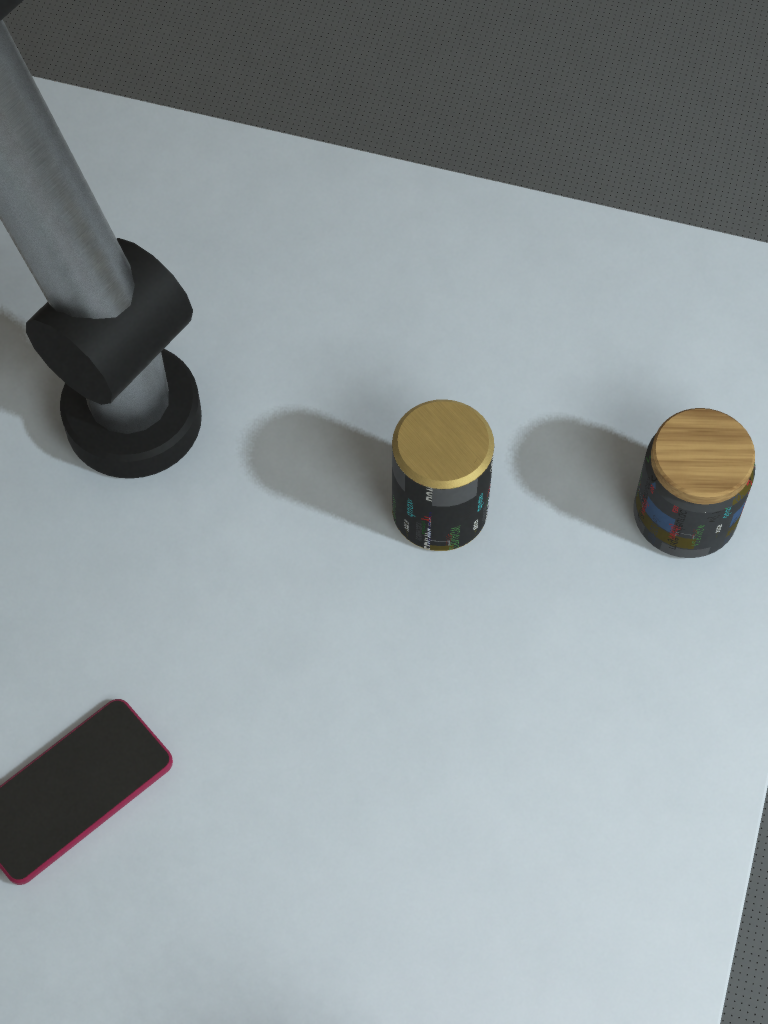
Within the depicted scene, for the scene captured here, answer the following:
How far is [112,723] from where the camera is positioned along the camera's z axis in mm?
1364

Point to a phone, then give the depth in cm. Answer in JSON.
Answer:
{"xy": [76, 788], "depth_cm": 134.1}

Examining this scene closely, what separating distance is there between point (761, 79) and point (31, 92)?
5.584 feet

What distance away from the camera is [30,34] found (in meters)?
2.720

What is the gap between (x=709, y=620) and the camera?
1.409 meters

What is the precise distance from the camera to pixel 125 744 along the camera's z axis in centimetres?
135.6

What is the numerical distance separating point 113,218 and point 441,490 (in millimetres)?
426

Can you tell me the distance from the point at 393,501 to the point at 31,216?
35.2cm

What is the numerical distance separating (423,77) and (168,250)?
121.1 cm

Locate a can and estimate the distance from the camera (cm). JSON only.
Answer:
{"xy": [441, 474], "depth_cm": 134.1}

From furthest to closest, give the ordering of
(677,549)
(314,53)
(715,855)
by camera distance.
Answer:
(314,53), (677,549), (715,855)

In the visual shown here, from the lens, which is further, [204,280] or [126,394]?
[204,280]

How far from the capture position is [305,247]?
156.5cm

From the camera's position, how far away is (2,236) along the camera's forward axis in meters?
1.571

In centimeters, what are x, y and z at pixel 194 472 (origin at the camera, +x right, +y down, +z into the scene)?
(-14.8, -3.1, 146.8)

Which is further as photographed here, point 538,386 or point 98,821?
point 538,386

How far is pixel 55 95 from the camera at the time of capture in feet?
5.378

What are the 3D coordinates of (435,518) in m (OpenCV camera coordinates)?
(0.038, 0.005, 1.383)

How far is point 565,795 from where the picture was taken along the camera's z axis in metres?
1.346
